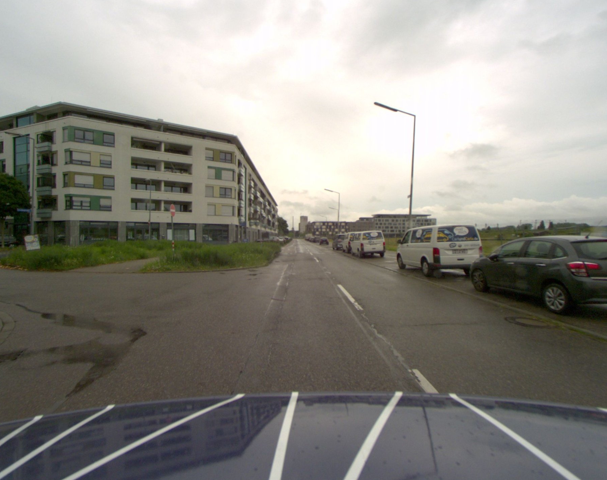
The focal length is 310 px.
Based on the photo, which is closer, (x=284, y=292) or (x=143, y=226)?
(x=284, y=292)

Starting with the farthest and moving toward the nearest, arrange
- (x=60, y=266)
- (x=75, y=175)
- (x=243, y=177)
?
(x=243, y=177) > (x=75, y=175) > (x=60, y=266)

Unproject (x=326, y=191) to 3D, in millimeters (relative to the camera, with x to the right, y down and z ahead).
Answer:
(3489, -7529, 47539)

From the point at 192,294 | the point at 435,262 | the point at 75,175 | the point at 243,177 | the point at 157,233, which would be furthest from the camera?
the point at 243,177

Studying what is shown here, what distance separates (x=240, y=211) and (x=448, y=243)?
46912 millimetres

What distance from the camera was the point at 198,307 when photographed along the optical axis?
7.42m

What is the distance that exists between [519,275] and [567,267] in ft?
3.61

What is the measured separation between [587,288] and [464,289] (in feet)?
13.7

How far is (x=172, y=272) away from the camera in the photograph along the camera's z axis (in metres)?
13.2

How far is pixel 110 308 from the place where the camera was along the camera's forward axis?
720 cm

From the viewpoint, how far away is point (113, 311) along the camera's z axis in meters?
6.97

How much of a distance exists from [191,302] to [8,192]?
122ft

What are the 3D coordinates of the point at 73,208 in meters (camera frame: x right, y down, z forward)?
(-28.39, -3.84, 37.02)

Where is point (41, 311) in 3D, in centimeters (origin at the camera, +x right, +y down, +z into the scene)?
(-604, 164, 692)

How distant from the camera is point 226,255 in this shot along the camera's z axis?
15662 millimetres

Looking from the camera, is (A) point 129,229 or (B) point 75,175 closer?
(B) point 75,175

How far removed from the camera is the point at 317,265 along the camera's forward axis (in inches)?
696

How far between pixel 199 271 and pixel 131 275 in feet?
8.83

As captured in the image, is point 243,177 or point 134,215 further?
point 243,177

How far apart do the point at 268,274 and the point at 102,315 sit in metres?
7.41

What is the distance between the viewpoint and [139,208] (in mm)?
41448

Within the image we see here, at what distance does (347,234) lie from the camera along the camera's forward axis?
30.0 metres

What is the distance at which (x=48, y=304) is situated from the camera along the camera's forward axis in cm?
761
